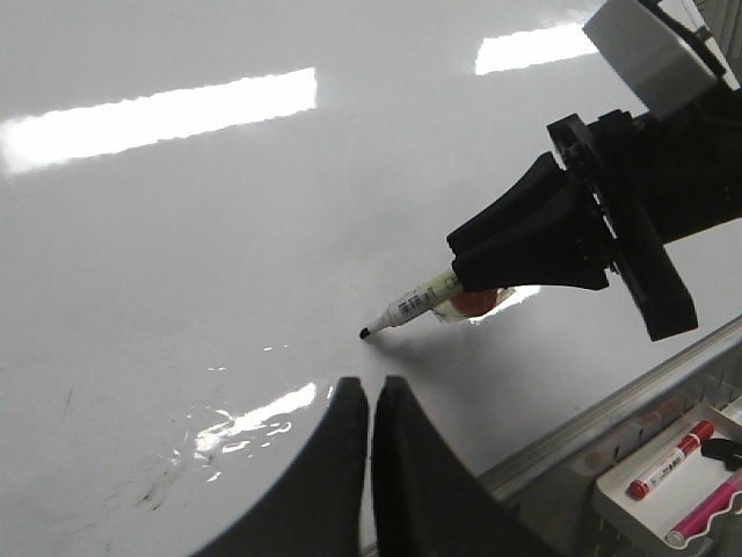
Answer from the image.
Tell me how far the end effector's fingertips are from the marker at [444, 287].
a. 0.189 m
b. 0.693 m
c. 1.329 m
d. 0.362 m
a
